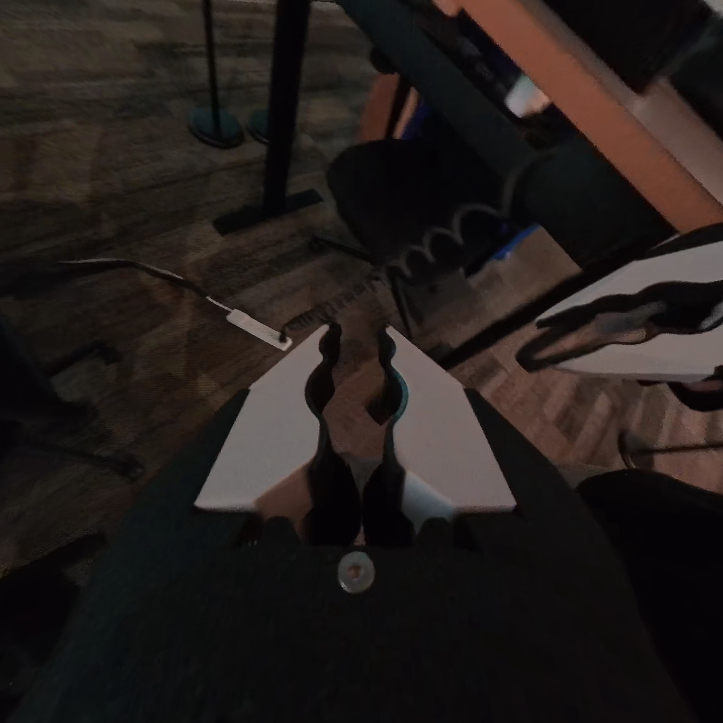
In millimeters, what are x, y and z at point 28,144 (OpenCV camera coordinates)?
(-1280, -835, 1167)

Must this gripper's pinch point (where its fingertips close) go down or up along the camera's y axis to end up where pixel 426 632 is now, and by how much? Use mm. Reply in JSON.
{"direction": "down", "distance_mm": 53}

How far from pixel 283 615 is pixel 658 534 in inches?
13.54

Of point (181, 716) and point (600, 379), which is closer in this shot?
point (181, 716)

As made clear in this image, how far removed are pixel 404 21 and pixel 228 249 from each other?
1101mm

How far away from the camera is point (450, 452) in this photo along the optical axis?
0.246 feet

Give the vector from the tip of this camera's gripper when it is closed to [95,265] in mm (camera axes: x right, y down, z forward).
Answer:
(-957, -332, 939)

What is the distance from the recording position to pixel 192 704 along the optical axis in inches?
1.48

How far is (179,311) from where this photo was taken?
1136 mm

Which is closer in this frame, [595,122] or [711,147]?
[595,122]

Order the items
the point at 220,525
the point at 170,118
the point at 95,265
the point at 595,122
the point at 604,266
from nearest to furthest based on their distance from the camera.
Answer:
the point at 220,525 → the point at 595,122 → the point at 604,266 → the point at 95,265 → the point at 170,118

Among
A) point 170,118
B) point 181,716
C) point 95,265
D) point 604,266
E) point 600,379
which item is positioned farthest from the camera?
point 600,379

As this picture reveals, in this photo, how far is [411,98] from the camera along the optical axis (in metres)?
1.486

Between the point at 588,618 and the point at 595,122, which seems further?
the point at 595,122

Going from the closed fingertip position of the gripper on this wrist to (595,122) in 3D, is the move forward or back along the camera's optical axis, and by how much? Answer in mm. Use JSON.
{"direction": "forward", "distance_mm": 126}

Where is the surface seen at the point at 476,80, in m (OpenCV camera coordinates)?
(0.148, -0.364, 0.393)

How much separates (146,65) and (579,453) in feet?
9.697

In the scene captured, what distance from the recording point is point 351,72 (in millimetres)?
2142

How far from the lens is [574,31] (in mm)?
299

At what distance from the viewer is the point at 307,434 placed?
8.0cm

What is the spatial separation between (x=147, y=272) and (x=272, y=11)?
89.27 inches

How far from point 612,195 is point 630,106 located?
0.093m

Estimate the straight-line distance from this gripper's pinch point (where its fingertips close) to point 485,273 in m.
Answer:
1.919

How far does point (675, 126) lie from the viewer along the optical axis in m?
0.309

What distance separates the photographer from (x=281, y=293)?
1315 millimetres

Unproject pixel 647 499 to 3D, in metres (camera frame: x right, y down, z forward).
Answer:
(0.259, 0.125, 0.274)

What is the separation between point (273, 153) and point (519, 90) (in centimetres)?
104.3
